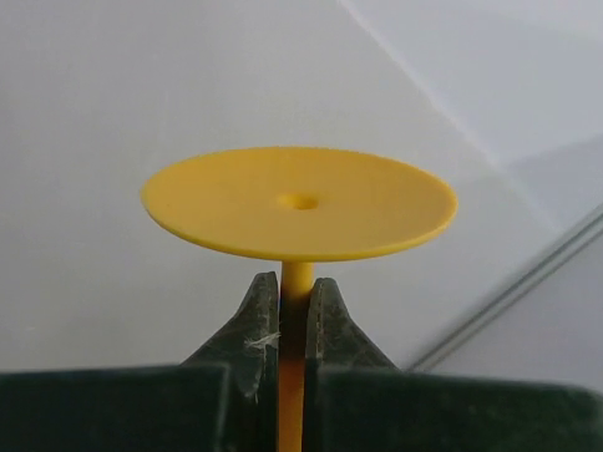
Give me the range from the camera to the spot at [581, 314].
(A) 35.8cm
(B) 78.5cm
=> (B)
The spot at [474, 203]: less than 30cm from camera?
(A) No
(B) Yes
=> (A)
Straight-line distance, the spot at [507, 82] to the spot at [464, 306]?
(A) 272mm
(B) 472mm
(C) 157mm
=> (B)
